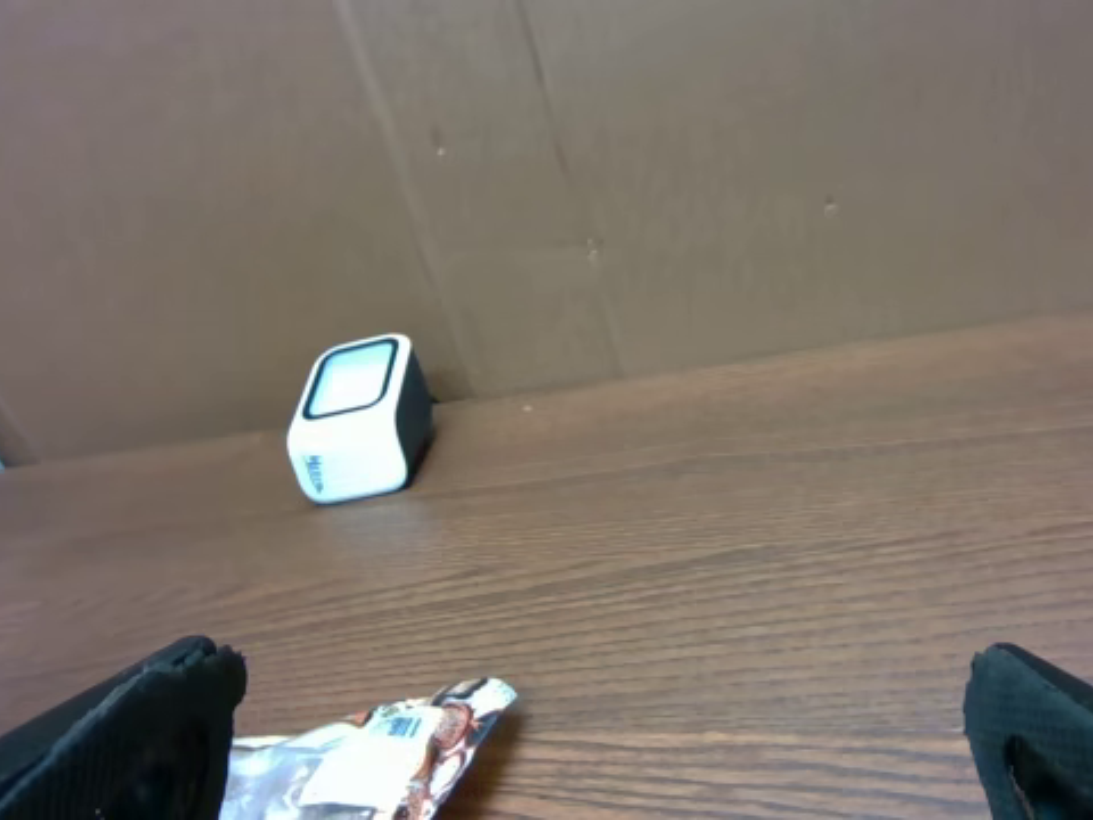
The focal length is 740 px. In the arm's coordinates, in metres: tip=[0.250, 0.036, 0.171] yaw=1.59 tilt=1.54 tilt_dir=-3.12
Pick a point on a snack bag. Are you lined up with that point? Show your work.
Snack bag: pixel (379, 764)
Where the gripper would land if lowered straight down: below the picture
Error right in the picture ≈ -0.134 m
Error up in the picture ≈ 0.125 m
Picture right, in the arm's axes = (cos(yaw), sin(yaw)) = (cos(1.59), sin(1.59)) = (-0.019, 1.000)
Picture up, in the arm's axes = (-sin(yaw), cos(yaw)) = (-1.000, -0.019)
Move = error right · picture right + error up · picture up = -0.134 · (-0.019, 1.000) + 0.125 · (-1.000, -0.019) = (-0.122, -0.136) m
New position = tip + move = (0.250, 0.036) + (-0.122, -0.136) = (0.128, -0.100) m
Distance to move = √((-0.122)² + (-0.136)²) = 0.183 m
Lined up (within 0.02 m)? 0.183 ≥ 0.02, so no
